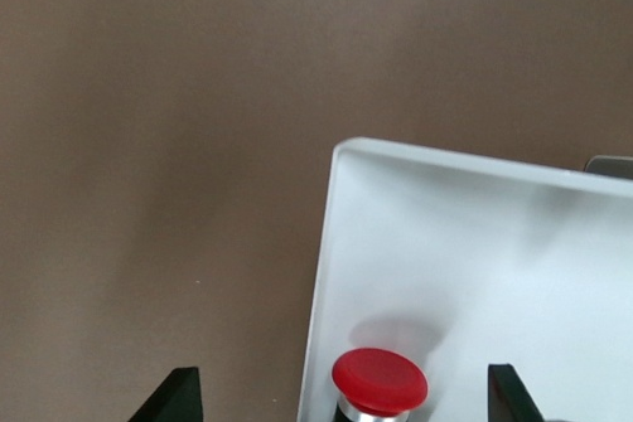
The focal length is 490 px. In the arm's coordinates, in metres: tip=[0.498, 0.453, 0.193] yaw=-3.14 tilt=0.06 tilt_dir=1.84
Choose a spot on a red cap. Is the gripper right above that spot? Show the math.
Red cap: at (380, 381)
Going straight down, the gripper lands at: (347, 322)
Error right in the picture ≈ 0.013 m
Error up in the picture ≈ -0.016 m
Picture right, in the arm's axes = (cos(yaw), sin(yaw)) = (cos(-3.14), sin(-3.14)) = (-1.000, -0.002)
Picture up, in the arm's axes = (-sin(yaw), cos(yaw)) = (0.002, -1.000)
Move = error right × picture right + error up × picture up = 0.013 × (-1.000, -0.002) + (-0.016) × (0.002, -1.000) = (-0.013, 0.016) m
Target = tip + move = (0.498, 0.453) + (-0.013, 0.016) = (0.485, 0.469) m
Distance to move = √((-0.013)² + 0.016²) = 0.021 m
Lined up (within 0.02 m)? 0.021 ≥ 0.02, so no
